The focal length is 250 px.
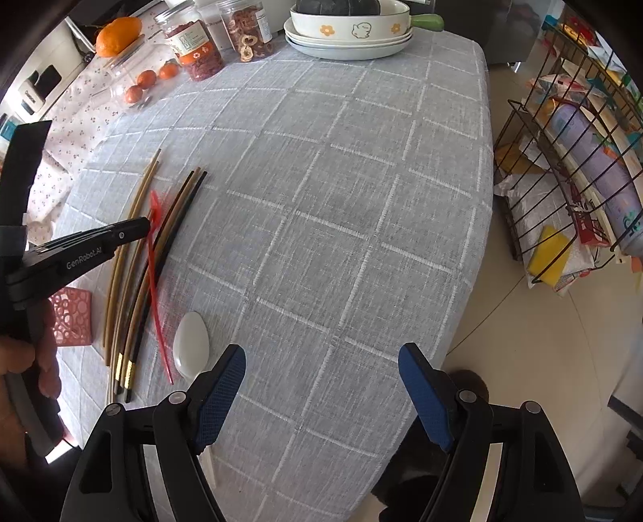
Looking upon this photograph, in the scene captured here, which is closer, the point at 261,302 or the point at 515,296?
the point at 261,302

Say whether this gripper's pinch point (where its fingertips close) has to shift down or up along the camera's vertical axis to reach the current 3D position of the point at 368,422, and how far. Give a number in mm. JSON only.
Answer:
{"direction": "down", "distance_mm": 62}

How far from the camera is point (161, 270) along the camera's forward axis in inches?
7.56

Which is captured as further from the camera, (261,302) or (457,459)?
(261,302)

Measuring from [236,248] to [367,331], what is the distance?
119 millimetres

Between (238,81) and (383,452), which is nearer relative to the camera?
(383,452)

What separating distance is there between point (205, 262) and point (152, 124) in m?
0.262

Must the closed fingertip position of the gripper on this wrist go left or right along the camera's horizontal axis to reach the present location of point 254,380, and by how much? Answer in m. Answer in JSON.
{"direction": "left", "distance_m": 0.052}

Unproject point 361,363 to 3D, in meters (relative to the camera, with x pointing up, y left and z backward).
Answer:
(-0.056, -0.027, -0.162)

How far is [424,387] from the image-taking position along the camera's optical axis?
3.24 inches

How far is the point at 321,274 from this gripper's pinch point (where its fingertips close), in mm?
63

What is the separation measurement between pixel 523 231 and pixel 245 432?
1.617 feet

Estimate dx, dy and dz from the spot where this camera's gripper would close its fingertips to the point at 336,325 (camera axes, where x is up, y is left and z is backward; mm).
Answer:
(7, -8, -40)

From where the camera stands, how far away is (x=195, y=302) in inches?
7.22

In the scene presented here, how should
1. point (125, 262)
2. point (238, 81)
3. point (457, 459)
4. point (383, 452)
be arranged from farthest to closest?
1. point (238, 81)
2. point (125, 262)
3. point (383, 452)
4. point (457, 459)

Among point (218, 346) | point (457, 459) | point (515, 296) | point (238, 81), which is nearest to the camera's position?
point (457, 459)

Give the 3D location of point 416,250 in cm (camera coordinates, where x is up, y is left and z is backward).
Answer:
(2.4, -6.8, -17.2)

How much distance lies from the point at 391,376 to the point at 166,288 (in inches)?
7.80

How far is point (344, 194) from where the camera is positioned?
0.608ft

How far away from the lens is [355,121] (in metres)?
0.196

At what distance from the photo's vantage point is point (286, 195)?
19.1 cm

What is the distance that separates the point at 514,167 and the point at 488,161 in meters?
0.237

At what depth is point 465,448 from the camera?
49 mm

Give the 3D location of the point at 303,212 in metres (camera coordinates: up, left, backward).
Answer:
(0.055, 0.015, -0.186)

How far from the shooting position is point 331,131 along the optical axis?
0.197m

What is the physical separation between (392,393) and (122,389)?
10.40 inches

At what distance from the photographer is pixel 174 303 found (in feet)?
0.609
